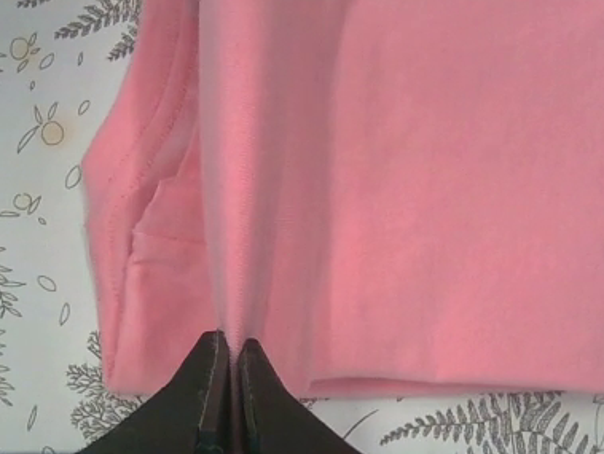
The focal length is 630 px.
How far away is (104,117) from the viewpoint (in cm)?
21.9

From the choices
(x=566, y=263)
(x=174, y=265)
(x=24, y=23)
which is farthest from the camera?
(x=24, y=23)

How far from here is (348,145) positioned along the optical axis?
17.8cm

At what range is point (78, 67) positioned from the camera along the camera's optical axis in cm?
22.1

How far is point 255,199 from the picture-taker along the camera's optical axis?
0.160m

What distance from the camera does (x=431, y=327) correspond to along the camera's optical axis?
17.8cm

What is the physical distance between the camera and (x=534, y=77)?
192mm

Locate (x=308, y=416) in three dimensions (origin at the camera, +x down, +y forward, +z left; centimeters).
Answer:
(2.9, 9.4, -0.1)

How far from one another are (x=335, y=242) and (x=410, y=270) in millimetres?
23

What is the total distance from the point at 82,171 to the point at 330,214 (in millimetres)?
96

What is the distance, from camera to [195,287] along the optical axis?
175mm

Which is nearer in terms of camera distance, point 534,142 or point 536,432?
point 534,142

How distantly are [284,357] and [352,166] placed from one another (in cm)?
5.6

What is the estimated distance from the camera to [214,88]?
165 mm

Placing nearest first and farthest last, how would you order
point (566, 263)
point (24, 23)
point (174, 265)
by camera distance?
point (174, 265) → point (566, 263) → point (24, 23)

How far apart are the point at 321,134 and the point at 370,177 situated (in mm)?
18

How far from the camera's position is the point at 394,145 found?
18.1 cm

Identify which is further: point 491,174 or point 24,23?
point 24,23

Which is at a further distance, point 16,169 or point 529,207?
point 16,169

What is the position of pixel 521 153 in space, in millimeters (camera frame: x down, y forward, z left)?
(-21, 189, -63)

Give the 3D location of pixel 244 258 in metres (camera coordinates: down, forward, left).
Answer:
(0.008, 0.154, 0.014)

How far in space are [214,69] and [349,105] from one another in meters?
0.039
